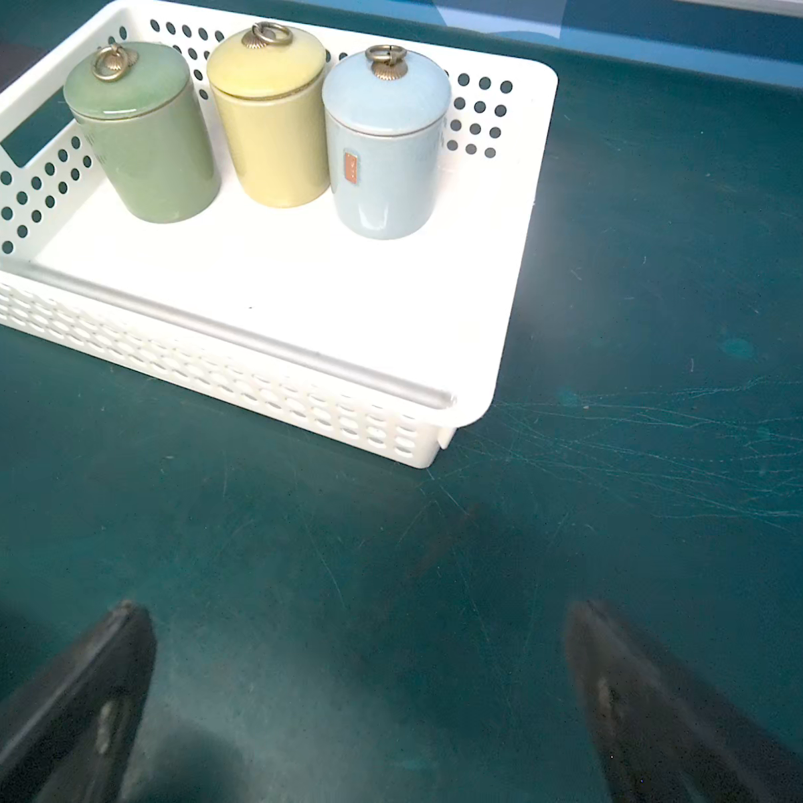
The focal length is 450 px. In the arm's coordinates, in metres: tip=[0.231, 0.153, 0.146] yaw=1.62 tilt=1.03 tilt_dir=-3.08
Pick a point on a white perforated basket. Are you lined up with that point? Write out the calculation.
White perforated basket: at (344, 332)
Where the gripper would land if it went straight down: (359, 668)
Error right in the picture ≈ -0.009 m
Error up in the picture ≈ 0.183 m
Picture right, in the arm's axes = (cos(yaw), sin(yaw)) = (cos(1.62), sin(1.62)) = (-0.049, 0.999)
Picture up, in the arm's axes = (-sin(yaw), cos(yaw)) = (-0.999, -0.049)
Move = error right * picture right + error up * picture up = -0.009 * (-0.049, 0.999) + 0.183 * (-0.999, -0.049) = (-0.182, -0.018) m
Goal = tip + move = (0.231, 0.153) + (-0.182, -0.018) = (0.049, 0.135) m
Distance to move = sqrt((-0.182)^2 + (-0.018)^2) = 0.183 m
Lined up (within 0.02 m)? 0.183 >= 0.02, so no
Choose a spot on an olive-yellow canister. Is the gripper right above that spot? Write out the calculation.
Olive-yellow canister: at (268, 62)
Where the gripper would land if it went straight down: (359, 668)
Error right in the picture ≈ -0.056 m
Error up in the picture ≈ 0.306 m
Picture right, in the arm's axes = (cos(yaw), sin(yaw)) = (cos(1.62), sin(1.62)) = (-0.049, 0.999)
Picture up, in the arm's axes = (-sin(yaw), cos(yaw)) = (-0.999, -0.049)
Move = error right * picture right + error up * picture up = -0.056 * (-0.049, 0.999) + 0.306 * (-0.999, -0.049) = (-0.303, -0.071) m
Goal = tip + move = (0.231, 0.153) + (-0.303, -0.071) = (-0.072, 0.082) m
Distance to move = sqrt((-0.303)^2 + (-0.071)^2) = 0.311 m
Lined up (within 0.02 m)? 0.311 >= 0.02, so no
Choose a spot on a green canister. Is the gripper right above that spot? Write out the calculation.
Green canister: at (130, 96)
Where the gripper would land if it went straight down: (359, 668)
Error right in the picture ≈ -0.140 m
Error up in the picture ≈ 0.281 m
Picture right, in the arm's axes = (cos(yaw), sin(yaw)) = (cos(1.62), sin(1.62)) = (-0.049, 0.999)
Picture up, in the arm's axes = (-sin(yaw), cos(yaw)) = (-0.999, -0.049)
Move = error right * picture right + error up * picture up = -0.140 * (-0.049, 0.999) + 0.281 * (-0.999, -0.049) = (-0.274, -0.154) m
Goal = tip + move = (0.231, 0.153) + (-0.274, -0.154) = (-0.043, -0.001) m
Distance to move = sqrt((-0.274)^2 + (-0.154)^2) = 0.314 m
Lined up (within 0.02 m)? 0.314 >= 0.02, so no
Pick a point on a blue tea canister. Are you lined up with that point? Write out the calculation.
Blue tea canister: at (384, 87)
Where the gripper would land if it went straight down: (359, 668)
Error right in the picture ≈ 0.018 m
Error up in the picture ≈ 0.277 m
Picture right, in the arm's axes = (cos(yaw), sin(yaw)) = (cos(1.62), sin(1.62)) = (-0.049, 0.999)
Picture up, in the arm's axes = (-sin(yaw), cos(yaw)) = (-0.999, -0.049)
Move = error right * picture right + error up * picture up = 0.018 * (-0.049, 0.999) + 0.277 * (-0.999, -0.049) = (-0.278, 0.004) m
Goal = tip + move = (0.231, 0.153) + (-0.278, 0.004) = (-0.047, 0.157) m
Distance to move = sqrt((-0.278)^2 + 0.004^2) = 0.278 m
Lined up (within 0.02 m)? 0.278 >= 0.02, so no
